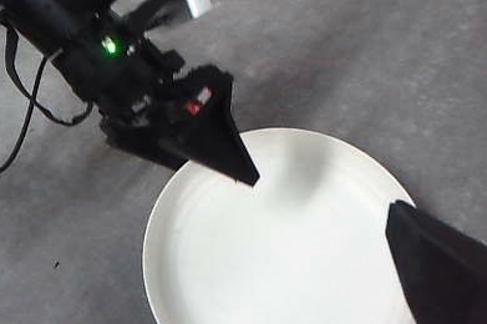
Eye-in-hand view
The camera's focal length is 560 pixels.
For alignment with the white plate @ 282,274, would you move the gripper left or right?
right
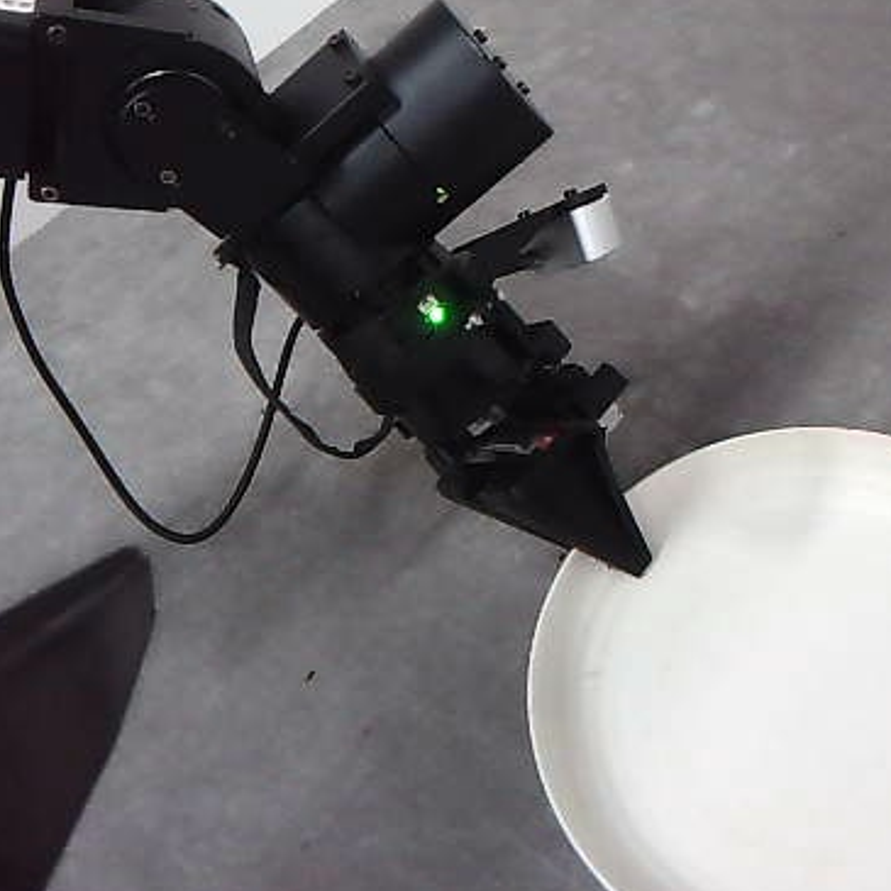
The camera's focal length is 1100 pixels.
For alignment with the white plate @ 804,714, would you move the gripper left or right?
right
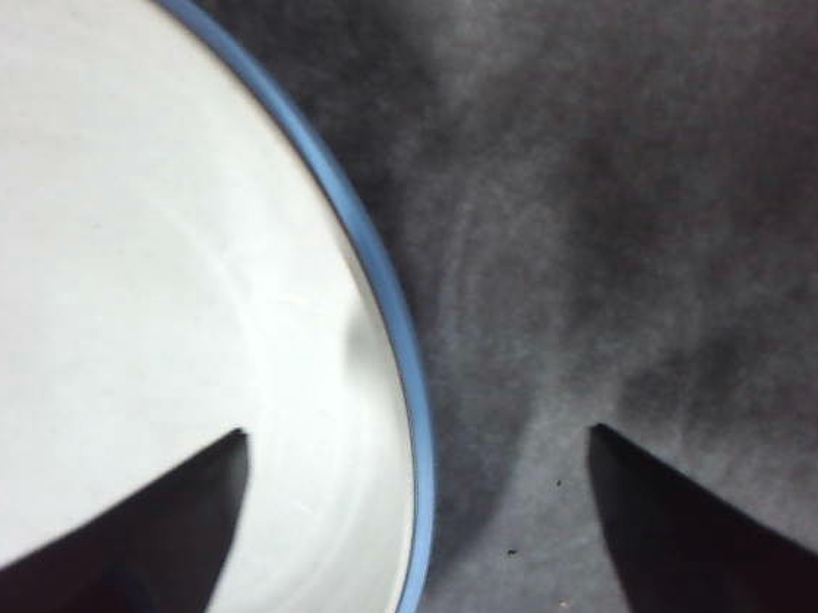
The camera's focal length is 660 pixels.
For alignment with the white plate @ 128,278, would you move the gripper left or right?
left
